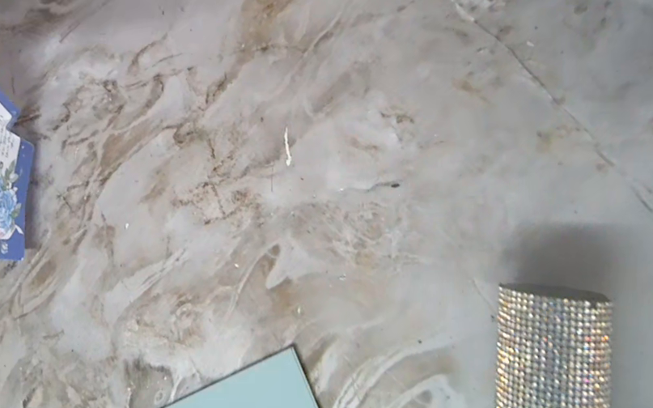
How far apart, point to point, are the surface at column 615, row 223 and the surface at column 354, row 34? Answer in a sentence. Measured point to point, the surface at column 615, row 223 and the surface at column 354, row 34 are 13.6 centimeters apart.
Distance from the surface at column 309, row 198 to the surface at column 83, row 349? Answer in a sentence. The surface at column 83, row 349 and the surface at column 309, row 198 sit about 17.0 centimeters from each other.
distance camera the surface at column 309, row 198
Answer in a sentence. From the look of it, the surface at column 309, row 198 is 27.5 centimeters from the camera.
Estimate how far from the lens the surface at column 354, row 34 is. Answer in a sentence. From the viewpoint of this photo, the surface at column 354, row 34 is 26.7 centimeters away.
camera distance: the surface at column 615, row 223 less than the surface at column 83, row 349? yes
Is the distance from the camera to the surface at column 245, row 405 smaller than the distance from the camera to the surface at column 616, row 331? no
how far away is the surface at column 560, row 151 from the camera in this shot
Answer in a sentence. The estimated depth of the surface at column 560, row 151 from the camera is 23.7 centimeters.
need distance the surface at column 560, row 151 to the surface at column 245, row 405
Answer in a sentence. The vector from the surface at column 560, row 151 to the surface at column 245, row 405 has a length of 18.9 centimeters.
